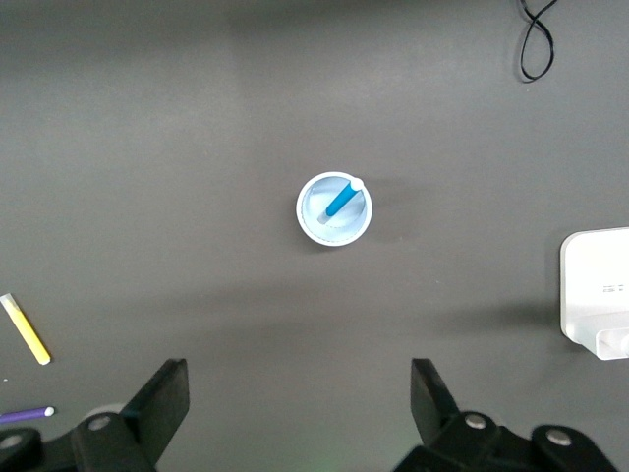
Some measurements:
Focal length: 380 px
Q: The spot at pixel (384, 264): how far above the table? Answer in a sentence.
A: Its height is 0 mm.
